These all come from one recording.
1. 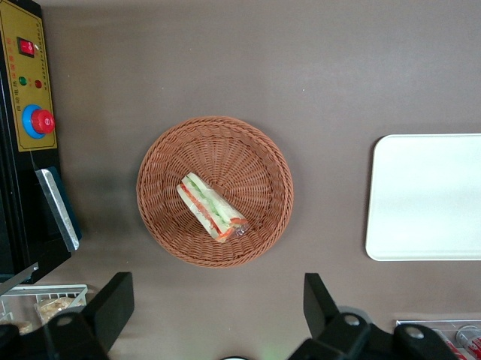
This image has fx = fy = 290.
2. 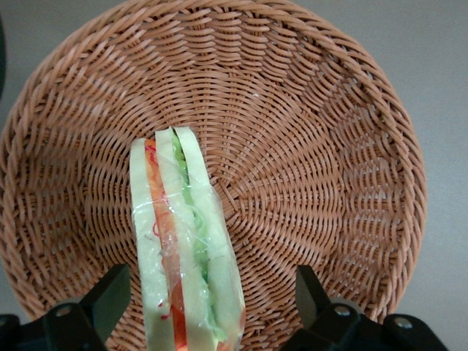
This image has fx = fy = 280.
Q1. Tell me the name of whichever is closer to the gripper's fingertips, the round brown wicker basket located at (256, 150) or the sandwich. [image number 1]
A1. the sandwich

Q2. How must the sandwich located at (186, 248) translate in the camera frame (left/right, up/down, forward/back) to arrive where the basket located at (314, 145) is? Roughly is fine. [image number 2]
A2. 9 cm to the right / 6 cm up / 8 cm forward

